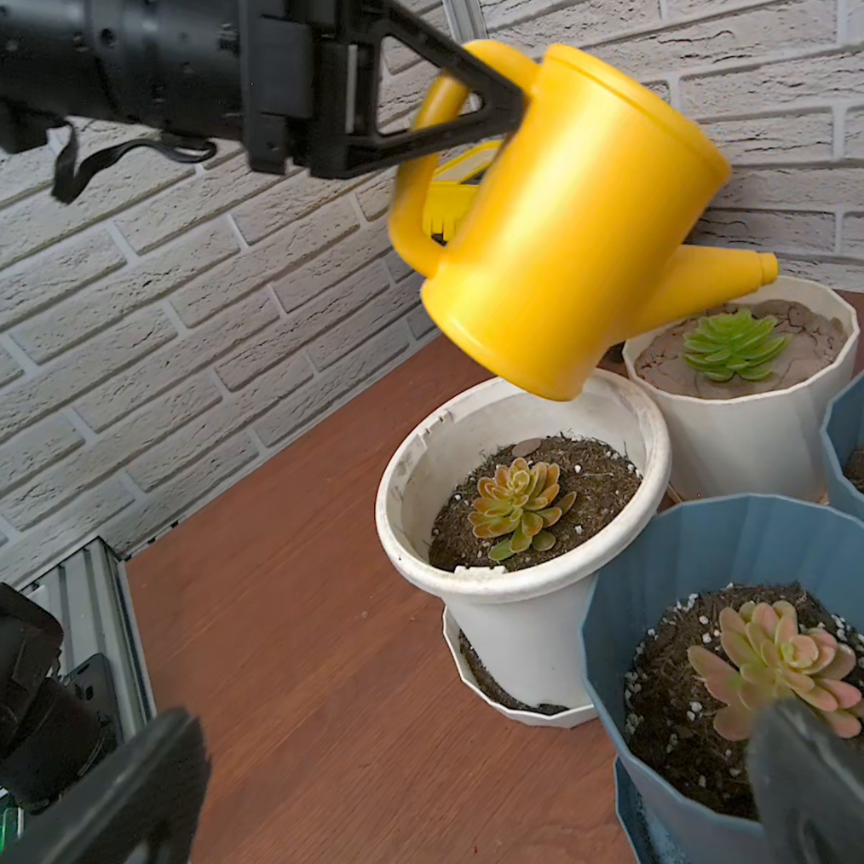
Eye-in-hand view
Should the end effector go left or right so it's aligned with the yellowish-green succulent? The answer is right.
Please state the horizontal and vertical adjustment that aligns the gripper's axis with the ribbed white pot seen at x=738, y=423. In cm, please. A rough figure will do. It's 15 centimetres right and 7 centimetres down.
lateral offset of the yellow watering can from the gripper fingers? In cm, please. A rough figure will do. Close to 3 centimetres right.
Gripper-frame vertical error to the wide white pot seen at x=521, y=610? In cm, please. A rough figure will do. Move the gripper 12 centimetres down.
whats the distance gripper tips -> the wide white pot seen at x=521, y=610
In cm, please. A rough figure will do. My estimate: 19 centimetres.
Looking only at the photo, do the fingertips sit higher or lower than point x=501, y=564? The fingertips are lower in the photo.
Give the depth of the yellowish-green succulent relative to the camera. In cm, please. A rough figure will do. That's 34 centimetres.
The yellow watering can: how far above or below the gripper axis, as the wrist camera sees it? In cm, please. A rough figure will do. Roughly 5 centimetres up.
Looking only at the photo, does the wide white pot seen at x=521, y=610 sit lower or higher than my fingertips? The wide white pot seen at x=521, y=610 is higher in the photo.
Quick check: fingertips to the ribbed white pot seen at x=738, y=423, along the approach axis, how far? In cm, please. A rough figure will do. Approx. 24 centimetres.
